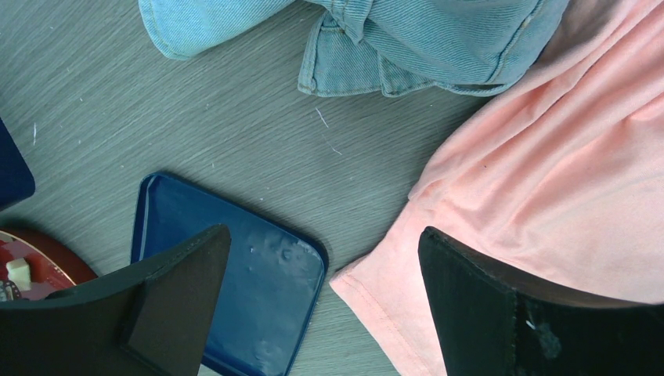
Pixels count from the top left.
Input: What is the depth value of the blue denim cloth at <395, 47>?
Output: 172 millimeters
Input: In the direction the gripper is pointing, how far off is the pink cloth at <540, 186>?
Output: 53 millimeters
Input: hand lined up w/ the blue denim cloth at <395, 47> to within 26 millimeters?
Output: no
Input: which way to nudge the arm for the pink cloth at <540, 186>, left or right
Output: right
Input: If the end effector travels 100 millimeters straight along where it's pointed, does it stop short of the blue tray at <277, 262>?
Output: no
